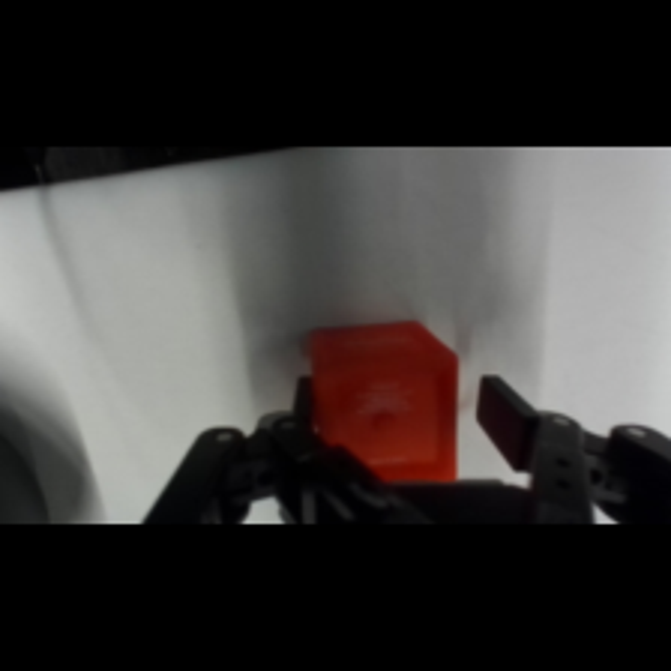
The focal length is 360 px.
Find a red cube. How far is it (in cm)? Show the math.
Location: (384, 402)
Endpoints: (316, 401), (456, 401)
Span in pixels = 456 - 316 = 140 px
True span ≈ 5.1 cm
Distance from the camera = focal length * true span / span in pixels = 360 * 5.1 / 140 = 13.1 cm
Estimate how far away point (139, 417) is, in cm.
18.4
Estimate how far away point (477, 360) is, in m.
0.184
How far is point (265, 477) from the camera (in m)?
0.106
